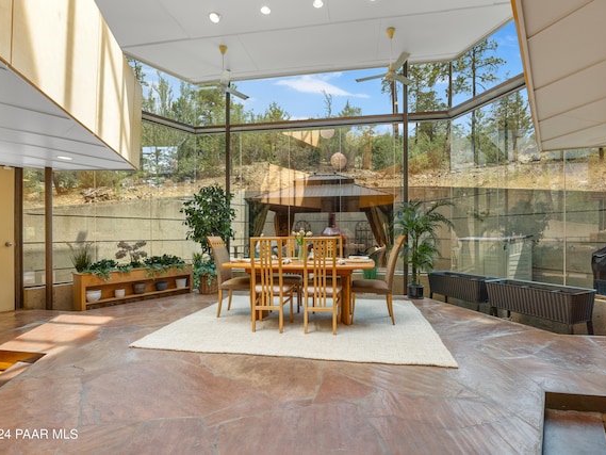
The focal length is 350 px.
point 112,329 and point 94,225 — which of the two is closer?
point 112,329

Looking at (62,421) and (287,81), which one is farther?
(287,81)

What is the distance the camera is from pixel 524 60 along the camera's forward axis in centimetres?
234

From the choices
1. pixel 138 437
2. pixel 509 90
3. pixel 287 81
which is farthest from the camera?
pixel 287 81

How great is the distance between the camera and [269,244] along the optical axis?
3850 millimetres

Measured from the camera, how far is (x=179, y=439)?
6.37 feet

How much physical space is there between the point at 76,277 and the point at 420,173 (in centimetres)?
600

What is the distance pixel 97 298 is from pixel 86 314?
19.9 inches

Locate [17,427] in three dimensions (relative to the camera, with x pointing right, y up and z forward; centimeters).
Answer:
(-165, -116, 209)

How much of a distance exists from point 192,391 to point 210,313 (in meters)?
2.39

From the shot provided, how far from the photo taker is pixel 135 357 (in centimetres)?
321

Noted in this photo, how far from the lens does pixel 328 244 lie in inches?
148

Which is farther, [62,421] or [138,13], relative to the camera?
[138,13]

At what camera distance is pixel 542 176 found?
16.1 ft

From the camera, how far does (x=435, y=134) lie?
256 inches

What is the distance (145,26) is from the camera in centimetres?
520

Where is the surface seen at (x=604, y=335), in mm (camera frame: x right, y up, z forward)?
(3661, -1305, 4178)

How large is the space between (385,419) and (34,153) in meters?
4.95

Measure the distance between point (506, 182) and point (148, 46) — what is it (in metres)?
6.11

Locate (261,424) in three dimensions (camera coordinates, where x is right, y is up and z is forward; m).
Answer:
(-0.24, -1.15, 2.07)

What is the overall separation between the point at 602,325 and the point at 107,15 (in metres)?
7.56

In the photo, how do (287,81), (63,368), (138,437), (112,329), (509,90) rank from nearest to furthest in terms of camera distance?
(138,437), (63,368), (112,329), (509,90), (287,81)

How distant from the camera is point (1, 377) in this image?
3.02 metres
